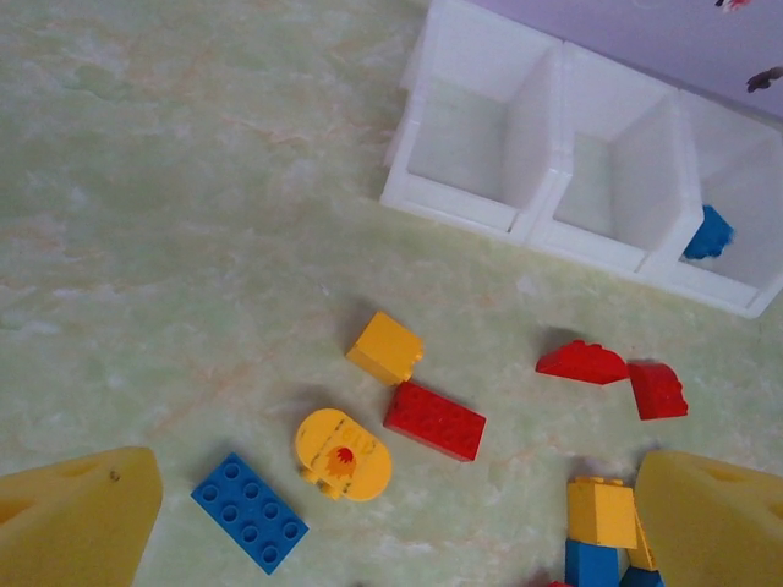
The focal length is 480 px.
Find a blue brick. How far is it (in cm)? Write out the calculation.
Position in the image: (240, 502)
Edges: (211, 473), (289, 551)
Size in the image = √((289 − 211)² + (551 − 473)²) = 110 px
Real size ≈ 6.4 cm
Depth = focal length × real size / size in the image = 480 × 6.4 / 110 = 27.9 cm
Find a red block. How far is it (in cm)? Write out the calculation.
Position in the image: (420, 415)
Edges: (393, 402), (479, 441)
Size in the image = √((479 − 393)² + (441 − 402)²) = 94 px
Real size ≈ 6.6 cm
Depth = focal length × real size / size in the image = 480 × 6.6 / 94 = 33.7 cm
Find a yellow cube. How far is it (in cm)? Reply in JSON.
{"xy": [602, 513], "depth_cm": 32.4}
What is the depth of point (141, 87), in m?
0.37
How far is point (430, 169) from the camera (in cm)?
41.9
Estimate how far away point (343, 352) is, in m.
0.34
